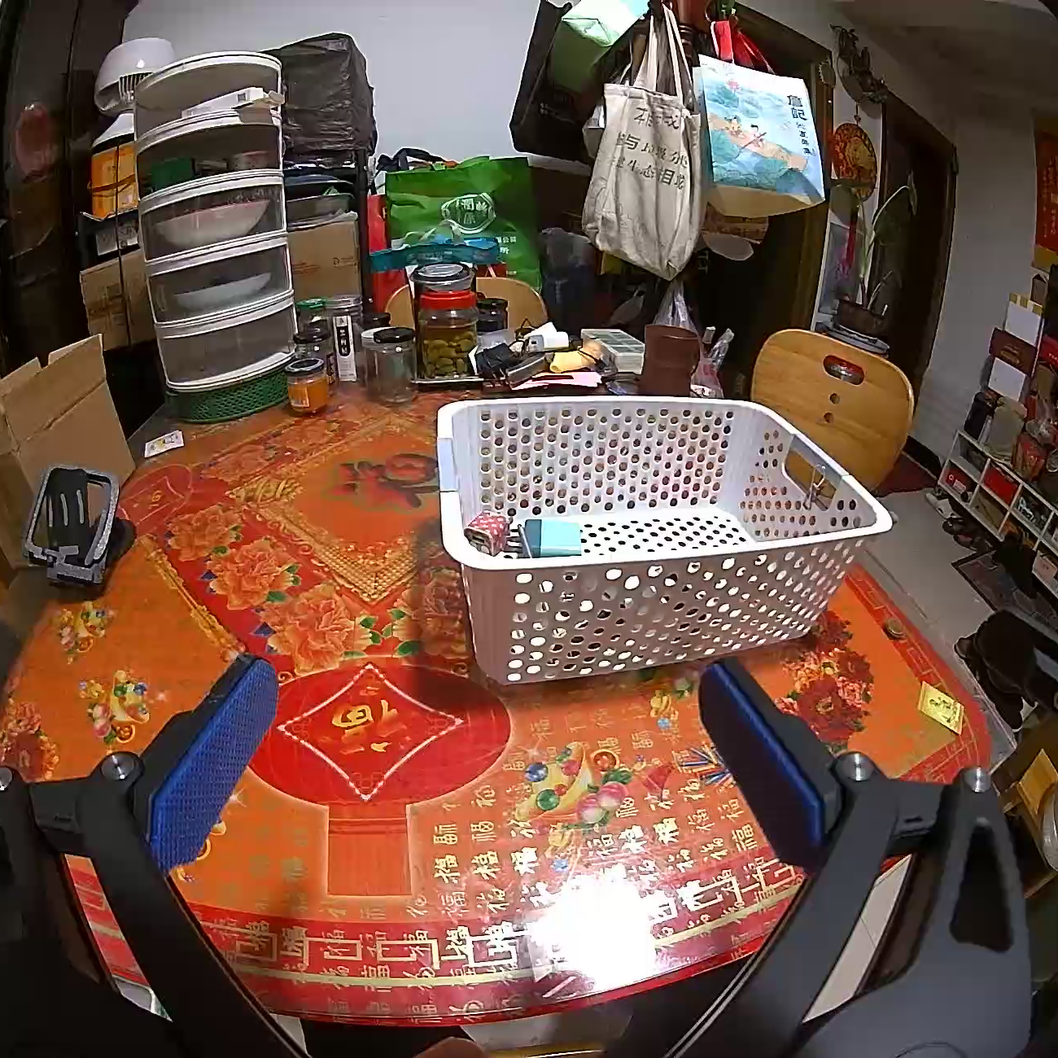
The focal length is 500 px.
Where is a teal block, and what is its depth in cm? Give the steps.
Pixel: (558, 539)
Edges: (520, 538), (580, 535)
Span in pixels = √((580 − 520)² + (538 − 535)²) = 60 px
True span ≈ 5.1 cm
Distance from the camera = focal length × true span / span in pixels = 500 × 5.1 / 60 = 42.5 cm
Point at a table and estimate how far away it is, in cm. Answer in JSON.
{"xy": [422, 896], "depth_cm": 21.3}
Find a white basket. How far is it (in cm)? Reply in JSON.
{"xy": [666, 603], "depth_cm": 27.8}
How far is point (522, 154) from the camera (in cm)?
128.1
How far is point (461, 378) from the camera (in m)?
0.790
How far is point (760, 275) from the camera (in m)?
1.084
